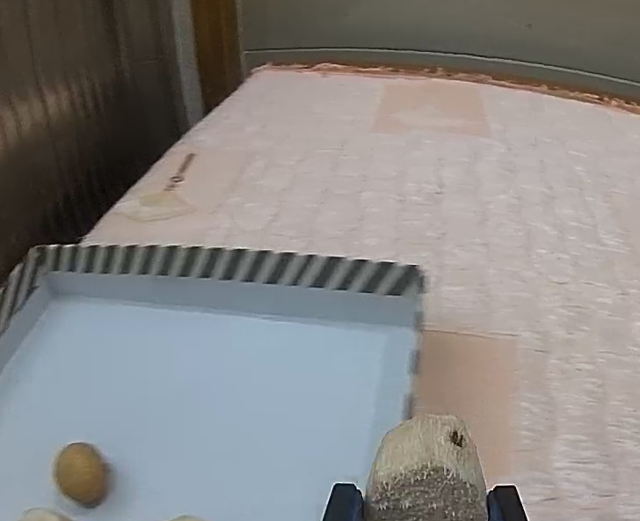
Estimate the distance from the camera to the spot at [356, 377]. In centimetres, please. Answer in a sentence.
I'd say 24.0 cm.
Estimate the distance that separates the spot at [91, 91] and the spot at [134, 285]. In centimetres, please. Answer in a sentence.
They're about 37.1 cm apart.
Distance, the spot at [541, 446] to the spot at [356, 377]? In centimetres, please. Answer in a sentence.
I'd say 8.8 cm.
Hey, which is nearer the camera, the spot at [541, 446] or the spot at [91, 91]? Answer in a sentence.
That's the spot at [541, 446].
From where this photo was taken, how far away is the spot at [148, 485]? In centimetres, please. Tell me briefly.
Approximately 20.2 cm.
